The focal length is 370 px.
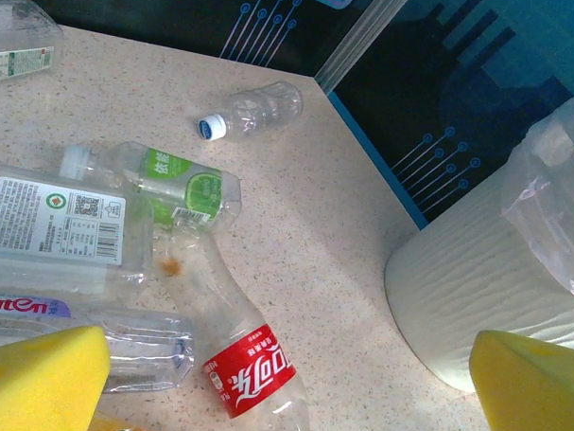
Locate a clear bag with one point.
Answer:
[548,204]

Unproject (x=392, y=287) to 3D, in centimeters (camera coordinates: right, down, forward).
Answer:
(14.3, 9.7, 50.0)

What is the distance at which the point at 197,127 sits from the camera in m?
0.48

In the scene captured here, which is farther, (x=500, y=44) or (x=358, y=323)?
(x=500, y=44)

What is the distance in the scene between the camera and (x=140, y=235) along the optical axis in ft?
0.95

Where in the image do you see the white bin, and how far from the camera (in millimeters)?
(482, 289), 395 millimeters

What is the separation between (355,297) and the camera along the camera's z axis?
466mm

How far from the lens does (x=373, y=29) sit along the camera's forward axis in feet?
2.41

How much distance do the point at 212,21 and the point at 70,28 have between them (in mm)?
205

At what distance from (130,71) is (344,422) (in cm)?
47.8

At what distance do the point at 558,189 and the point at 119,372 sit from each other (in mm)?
395

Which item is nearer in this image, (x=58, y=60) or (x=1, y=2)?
(x=1, y=2)

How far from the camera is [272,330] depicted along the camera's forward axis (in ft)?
1.22

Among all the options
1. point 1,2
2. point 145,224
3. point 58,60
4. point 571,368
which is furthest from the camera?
point 58,60

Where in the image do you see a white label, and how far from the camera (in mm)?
(47, 218), 255 mm

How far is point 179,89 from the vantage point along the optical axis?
506 millimetres

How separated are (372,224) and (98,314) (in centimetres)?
43.7

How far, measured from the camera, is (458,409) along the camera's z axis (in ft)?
1.49

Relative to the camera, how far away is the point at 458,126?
669 mm

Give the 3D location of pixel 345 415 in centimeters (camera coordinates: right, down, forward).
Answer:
(5.8, 19.6, 36.1)
